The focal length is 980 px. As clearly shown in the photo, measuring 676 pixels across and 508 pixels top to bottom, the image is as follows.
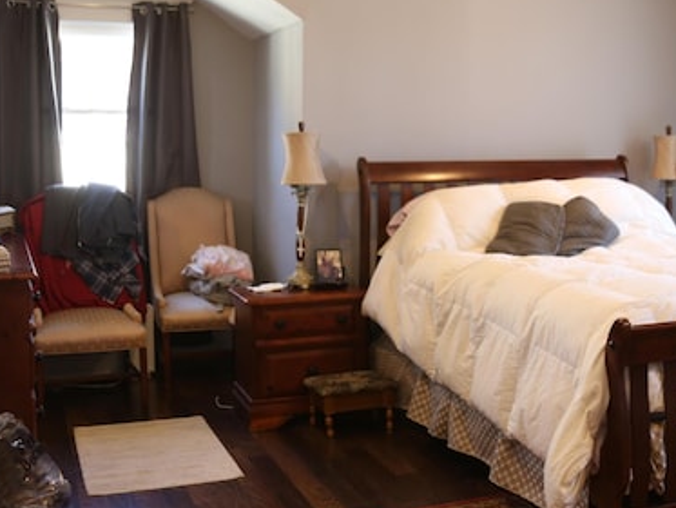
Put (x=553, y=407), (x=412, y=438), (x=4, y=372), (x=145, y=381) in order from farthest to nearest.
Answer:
(x=145, y=381) → (x=412, y=438) → (x=4, y=372) → (x=553, y=407)

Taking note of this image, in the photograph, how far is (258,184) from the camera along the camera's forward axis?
19.3ft

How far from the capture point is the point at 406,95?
16.6ft

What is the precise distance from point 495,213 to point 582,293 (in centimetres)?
142

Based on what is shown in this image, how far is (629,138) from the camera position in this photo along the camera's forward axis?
559 cm

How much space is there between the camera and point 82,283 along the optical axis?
17.5 ft

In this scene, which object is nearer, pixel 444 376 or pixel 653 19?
pixel 444 376

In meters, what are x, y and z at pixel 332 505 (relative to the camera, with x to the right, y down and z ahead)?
(-0.02, 0.91, 3.58)

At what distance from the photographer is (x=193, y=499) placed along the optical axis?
3677 mm

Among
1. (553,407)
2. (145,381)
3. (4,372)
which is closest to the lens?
(553,407)

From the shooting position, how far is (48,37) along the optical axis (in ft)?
18.0

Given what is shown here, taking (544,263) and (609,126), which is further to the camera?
(609,126)

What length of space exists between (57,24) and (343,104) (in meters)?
1.78

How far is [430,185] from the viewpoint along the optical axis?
4.99 metres

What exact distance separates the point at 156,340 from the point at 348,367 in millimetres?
1504

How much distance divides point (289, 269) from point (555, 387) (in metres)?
2.41

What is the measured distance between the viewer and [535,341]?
328 cm

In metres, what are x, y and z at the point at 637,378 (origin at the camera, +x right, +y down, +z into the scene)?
(0.90, 0.37, 2.89)

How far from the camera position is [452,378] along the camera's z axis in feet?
12.5

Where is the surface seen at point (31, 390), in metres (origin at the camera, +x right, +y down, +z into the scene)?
(-1.13, 0.50, 3.73)

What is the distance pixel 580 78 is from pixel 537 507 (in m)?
2.82

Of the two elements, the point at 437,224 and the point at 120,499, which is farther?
the point at 437,224

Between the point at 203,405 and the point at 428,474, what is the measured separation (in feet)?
4.88
